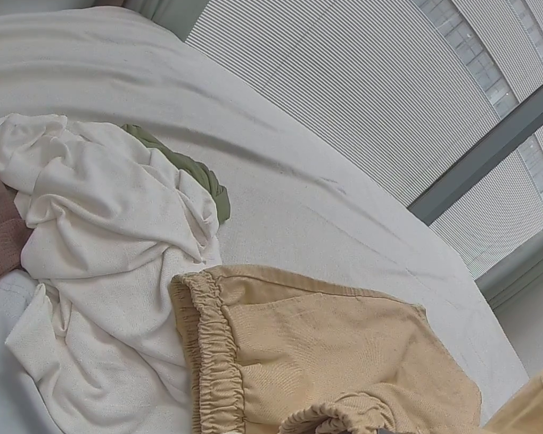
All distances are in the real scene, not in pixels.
distance from the point at 495,73 to the point at 195,398? Reply in plain English.
Answer: Roughly 1.583m.
How far does the point at 416,224 lie from the point of view of this shot? Reply in plain English.
Answer: It's roughly 1.055m from the lens.
Where along the depth axis is the point at 195,398, counting from the camera? Reply in plain English.
Answer: The point at 195,398 sits about 0.156m away.
Answer this for the image: the point at 512,205 closer to the camera than the point at 240,404? Answer yes or no.
Answer: No
What's the 3D distance the point at 416,224 to the point at 240,404? Reply in plain English.
Answer: Somewhere around 1.101m.
Estimate the camera's range to the point at 208,211. Reply in plain English.
Answer: The depth is 0.282m.
Compute the depth of the point at 495,73 in camera coordinates. Reply in plain English.
Answer: I'd say 0.992m.
